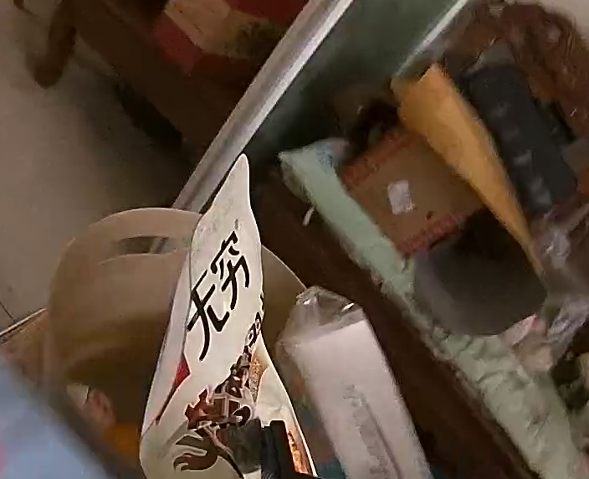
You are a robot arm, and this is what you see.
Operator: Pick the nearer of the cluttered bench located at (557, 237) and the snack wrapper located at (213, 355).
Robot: snack wrapper
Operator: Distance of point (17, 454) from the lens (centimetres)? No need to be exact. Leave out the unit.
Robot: 18
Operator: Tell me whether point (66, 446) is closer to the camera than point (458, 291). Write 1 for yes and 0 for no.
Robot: 1
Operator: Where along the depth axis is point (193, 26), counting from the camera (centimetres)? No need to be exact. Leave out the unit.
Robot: 110
